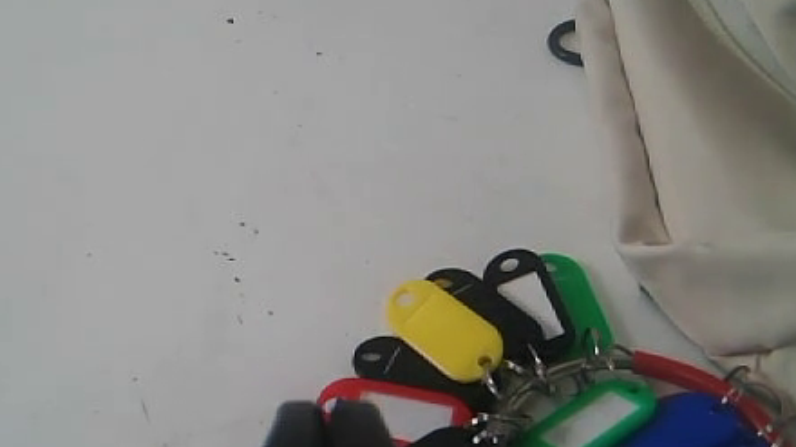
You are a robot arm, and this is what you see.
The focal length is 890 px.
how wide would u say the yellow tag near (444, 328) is That'd be about 0.8 in.
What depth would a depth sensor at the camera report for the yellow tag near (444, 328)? It's roughly 11.0 in from the lens.
